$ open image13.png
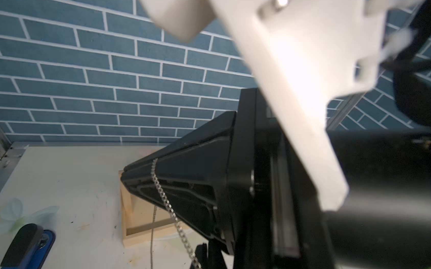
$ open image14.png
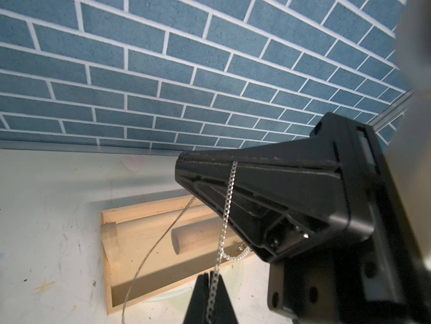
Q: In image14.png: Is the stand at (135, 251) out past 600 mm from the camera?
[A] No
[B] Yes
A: [A]
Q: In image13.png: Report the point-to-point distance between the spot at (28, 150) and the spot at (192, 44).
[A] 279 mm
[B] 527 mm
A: [B]
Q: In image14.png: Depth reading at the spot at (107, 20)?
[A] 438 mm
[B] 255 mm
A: [B]
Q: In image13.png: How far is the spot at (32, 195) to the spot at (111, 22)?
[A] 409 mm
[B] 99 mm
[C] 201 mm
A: [A]
